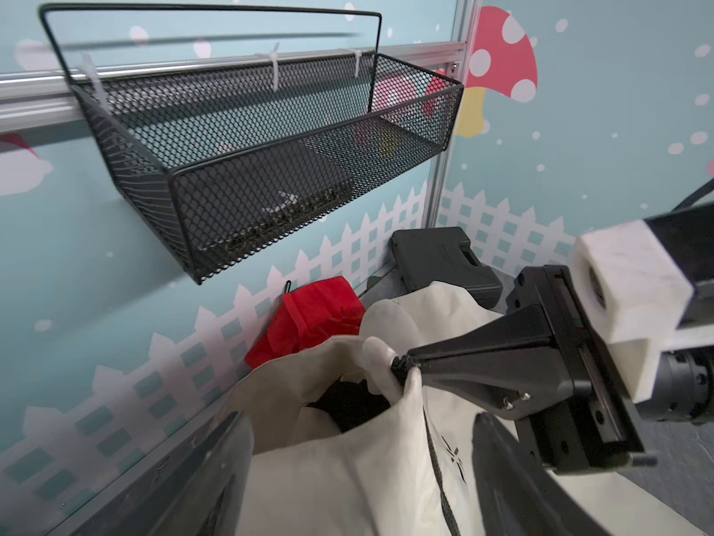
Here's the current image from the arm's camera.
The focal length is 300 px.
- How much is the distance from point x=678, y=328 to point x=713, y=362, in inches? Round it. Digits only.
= 4
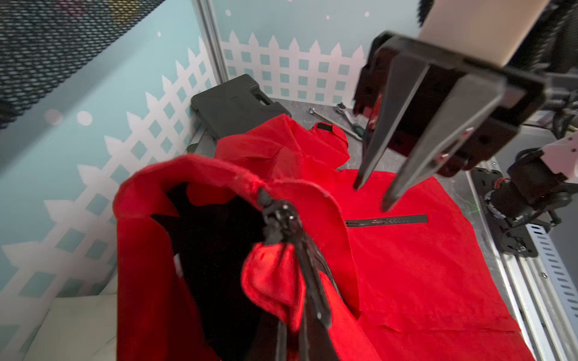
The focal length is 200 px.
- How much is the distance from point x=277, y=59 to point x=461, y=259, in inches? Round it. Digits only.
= 25
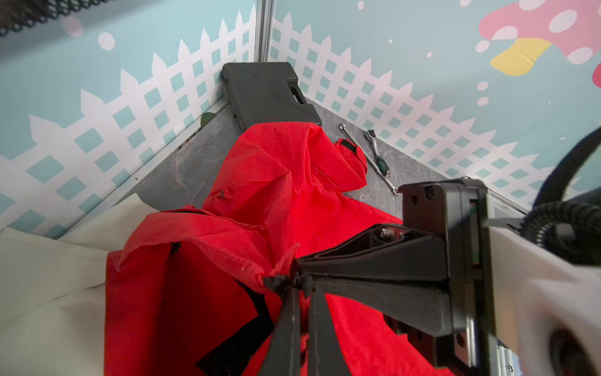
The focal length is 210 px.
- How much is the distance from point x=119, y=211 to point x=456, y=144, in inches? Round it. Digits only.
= 31
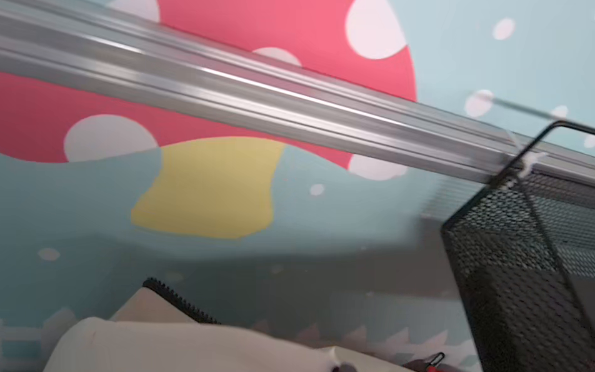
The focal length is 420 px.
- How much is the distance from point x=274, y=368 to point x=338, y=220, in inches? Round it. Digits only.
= 11
